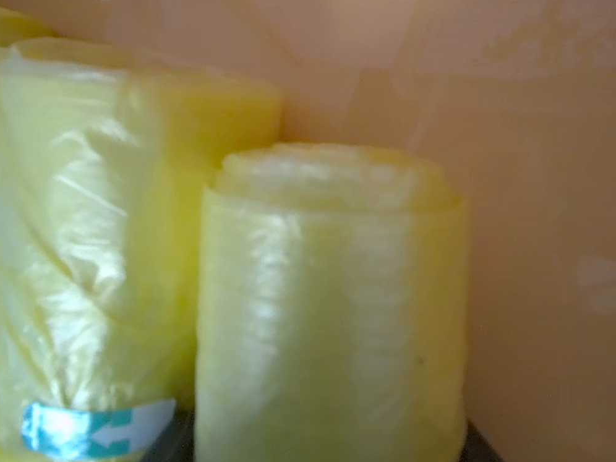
Could you tell me how far to the left or right the yellow roll located at (280, 305) is from the fingers in m? Leave out the unit. Use signs: + is right.
-0.005
You're trying to reach the sticker located at (66, 435). Move left or right?
left
Up or down in my own frame, to aim at the yellow roll located at (280, 305)?
up
Depth of the yellow roll located at (280, 305) from the viewer in m? Leave out the unit.
0.062
